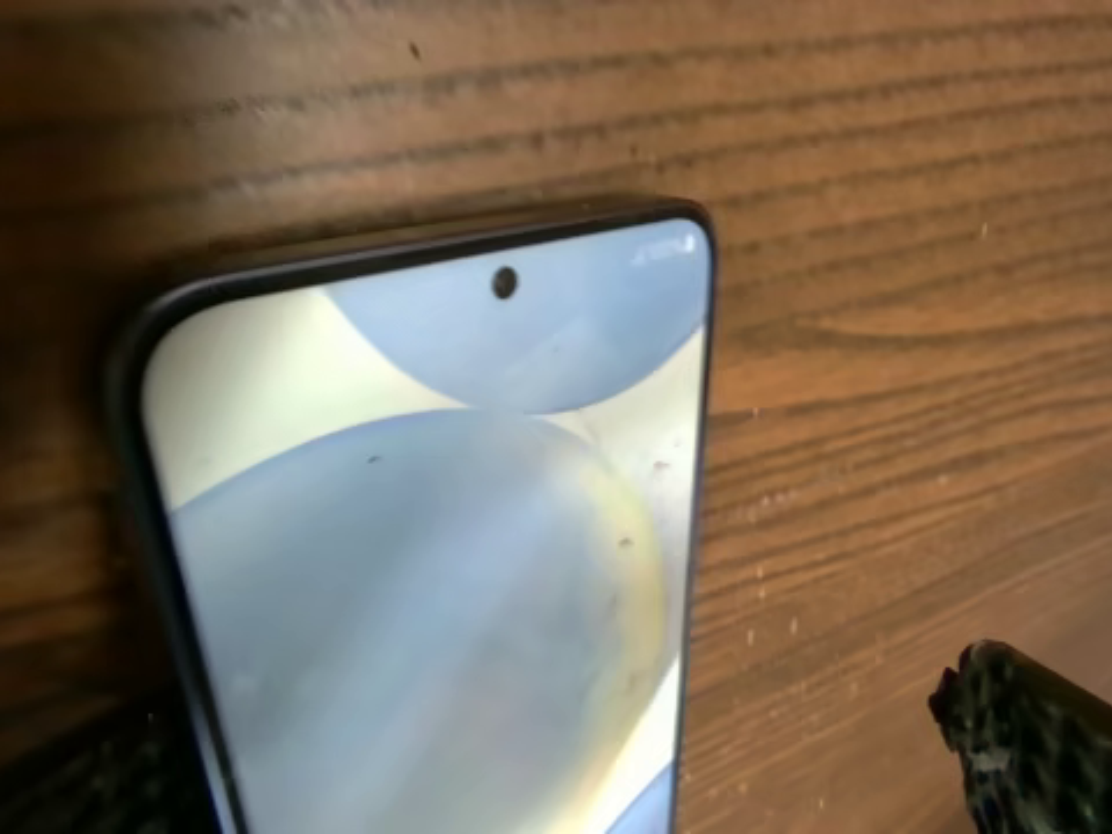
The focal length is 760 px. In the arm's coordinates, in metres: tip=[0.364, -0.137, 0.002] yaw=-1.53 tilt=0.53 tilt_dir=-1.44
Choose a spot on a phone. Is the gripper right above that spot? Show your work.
Phone: pixel (406, 401)
Going straight down, the gripper lands at: (536, 637)
Offset right in the image ≈ -0.014 m
Offset up in the image ≈ 0.038 m
Image right, in the arm's axes = (cos(yaw), sin(yaw)) = (cos(-1.53), sin(-1.53)) = (0.041, -0.999)
Image up, in the arm's axes = (-sin(yaw), cos(yaw)) = (0.999, 0.041)
Move = offset right · image right + offset up · image up = -0.014 · (0.041, -0.999) + 0.038 · (0.999, 0.041) = (0.037, 0.016) m
New position = tip + move = (0.364, -0.137) + (0.037, 0.016) = (0.401, -0.121) m
Length of the move = √(0.037² + 0.016²) = 0.040 m
Lined up (within 0.02 m)? 0.040 ≥ 0.02, so no
